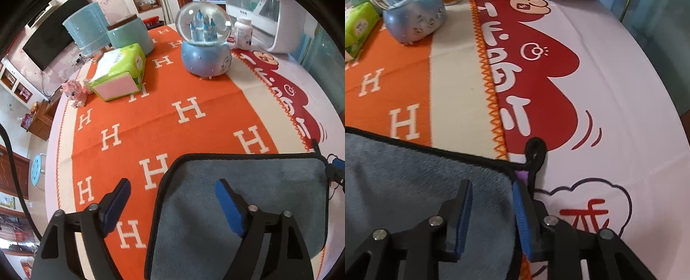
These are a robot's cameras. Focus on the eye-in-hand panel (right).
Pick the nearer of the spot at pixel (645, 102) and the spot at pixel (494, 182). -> the spot at pixel (494, 182)
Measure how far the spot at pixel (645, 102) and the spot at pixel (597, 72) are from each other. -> about 7.9 centimetres
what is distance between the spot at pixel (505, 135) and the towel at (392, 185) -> about 12.9 centimetres
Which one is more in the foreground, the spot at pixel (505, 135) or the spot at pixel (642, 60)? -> the spot at pixel (505, 135)
